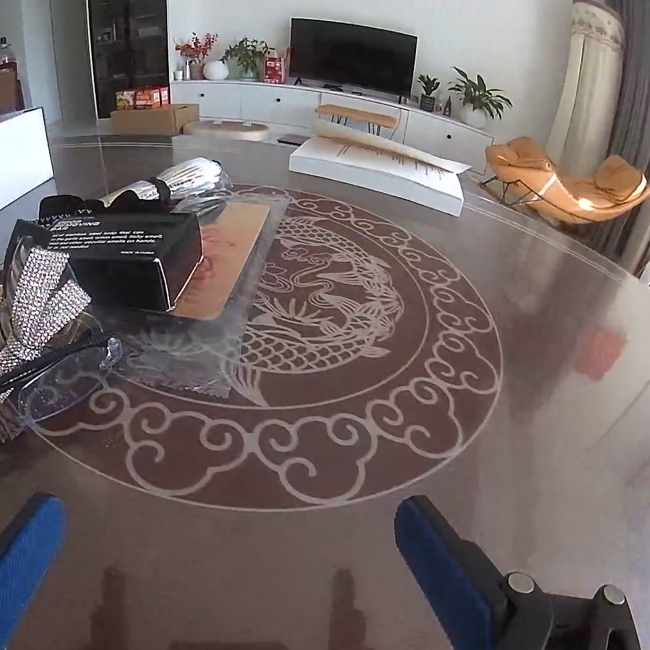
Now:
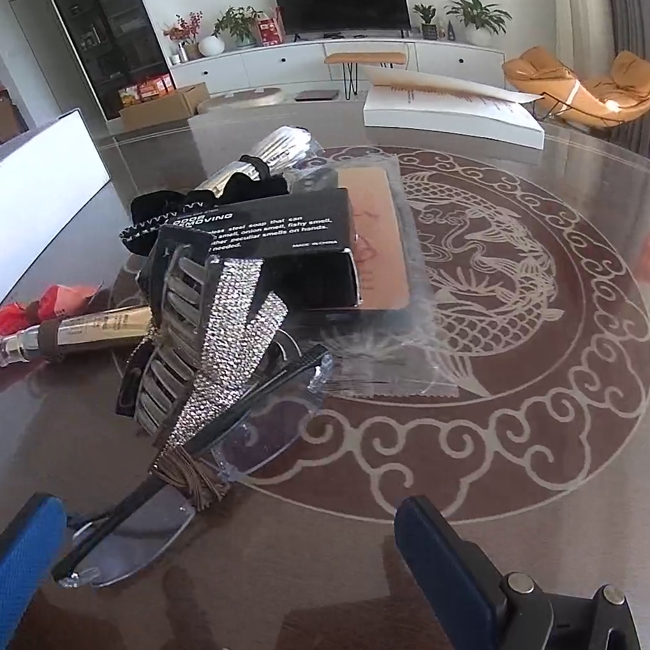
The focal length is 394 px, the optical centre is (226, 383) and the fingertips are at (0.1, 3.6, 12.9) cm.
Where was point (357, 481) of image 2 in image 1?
[119, 448]
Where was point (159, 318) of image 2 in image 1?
[5, 291]
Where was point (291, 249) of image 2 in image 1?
[117, 254]
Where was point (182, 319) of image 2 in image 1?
[11, 292]
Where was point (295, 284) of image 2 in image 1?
[118, 284]
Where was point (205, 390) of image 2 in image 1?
[11, 345]
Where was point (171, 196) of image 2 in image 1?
[74, 201]
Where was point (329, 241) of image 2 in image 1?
[148, 252]
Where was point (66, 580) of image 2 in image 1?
out of view
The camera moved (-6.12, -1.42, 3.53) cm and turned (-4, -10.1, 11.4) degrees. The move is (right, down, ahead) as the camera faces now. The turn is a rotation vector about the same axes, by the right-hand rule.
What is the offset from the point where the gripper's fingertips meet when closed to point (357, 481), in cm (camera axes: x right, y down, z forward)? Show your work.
Match in image 1: (119, 448)
Lens distortion: too large to triangulate
Depth ≈ 13.7 cm
Right of the camera ≈ 4.9 cm
Down from the camera ≈ 3.6 cm
From the fingertips = (right, down, depth) − fingertips = (4.9, 3.6, 13.7) − (0.1, 3.6, 12.9) = (4.8, 0.0, 0.8) cm
Between the fingers? maybe
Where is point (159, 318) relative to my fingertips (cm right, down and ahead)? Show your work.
Match in image 1: (5, 291)
Lens distortion: too large to triangulate
Depth ≈ 14.1 cm
Right of the camera = (x − centre x) × depth / focal length = (159 − 226) × 14.1 / 394 = -2.4 cm
Down from the camera = (y − centre y) × depth / focal length = (318 − 383) × 14.1 / 394 = -2.3 cm
From the fingertips = (right, down, depth) − fingertips = (-2.4, -2.3, 14.1) − (0.1, 3.6, 12.9) = (-2.5, -5.9, 1.2) cm
Between the fingers? no
